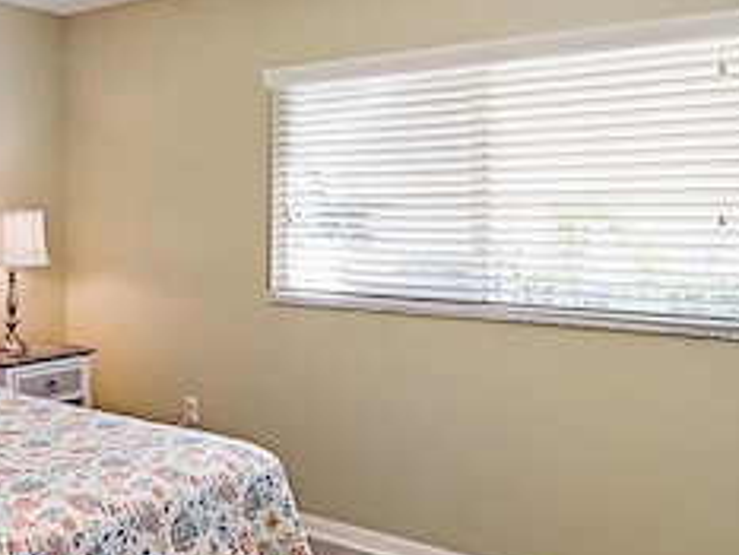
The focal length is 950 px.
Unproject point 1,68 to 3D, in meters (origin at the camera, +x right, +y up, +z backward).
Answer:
(-1.84, 1.06, -4.45)

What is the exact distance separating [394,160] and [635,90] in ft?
3.12

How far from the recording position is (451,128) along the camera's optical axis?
3.83m

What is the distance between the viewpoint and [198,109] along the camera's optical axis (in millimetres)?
4412

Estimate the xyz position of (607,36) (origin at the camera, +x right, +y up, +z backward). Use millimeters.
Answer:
(772, 828, -3460)

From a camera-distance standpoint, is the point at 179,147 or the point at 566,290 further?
the point at 179,147

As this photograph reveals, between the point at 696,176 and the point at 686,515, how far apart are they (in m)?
1.11

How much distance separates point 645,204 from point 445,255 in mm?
753

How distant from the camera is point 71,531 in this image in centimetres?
218

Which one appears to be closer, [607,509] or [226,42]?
[607,509]

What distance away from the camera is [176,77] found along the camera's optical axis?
4.46 m

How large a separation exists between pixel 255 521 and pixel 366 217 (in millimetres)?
1646

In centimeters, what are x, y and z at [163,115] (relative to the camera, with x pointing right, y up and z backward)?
(-101, 79, -451)

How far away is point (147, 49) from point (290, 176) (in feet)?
3.44

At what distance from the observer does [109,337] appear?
4756mm

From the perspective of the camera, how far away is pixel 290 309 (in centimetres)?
423

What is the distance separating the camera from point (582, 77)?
357 centimetres

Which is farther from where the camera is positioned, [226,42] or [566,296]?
[226,42]

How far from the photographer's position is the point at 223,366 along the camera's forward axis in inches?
174

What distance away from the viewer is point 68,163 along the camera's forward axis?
484 centimetres

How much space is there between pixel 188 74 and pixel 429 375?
5.95ft
